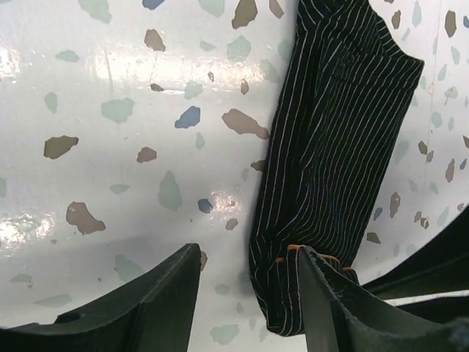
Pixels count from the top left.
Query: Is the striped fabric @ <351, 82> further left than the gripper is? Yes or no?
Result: no
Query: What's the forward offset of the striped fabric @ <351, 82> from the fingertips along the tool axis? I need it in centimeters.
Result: ~11.9 cm
